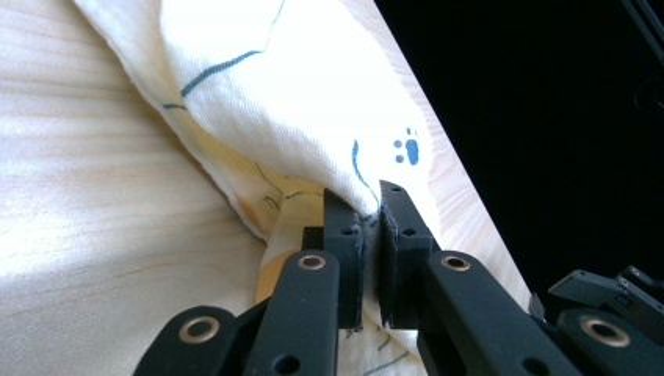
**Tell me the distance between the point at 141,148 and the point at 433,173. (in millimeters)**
247 millimeters.

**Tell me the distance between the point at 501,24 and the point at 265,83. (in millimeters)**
1191 millimeters.

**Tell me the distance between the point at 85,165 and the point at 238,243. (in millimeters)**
51 millimeters.

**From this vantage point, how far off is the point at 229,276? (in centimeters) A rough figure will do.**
11 centimeters.

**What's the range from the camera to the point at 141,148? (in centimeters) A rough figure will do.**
11 centimeters.

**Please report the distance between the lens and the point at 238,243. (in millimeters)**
120 millimeters.

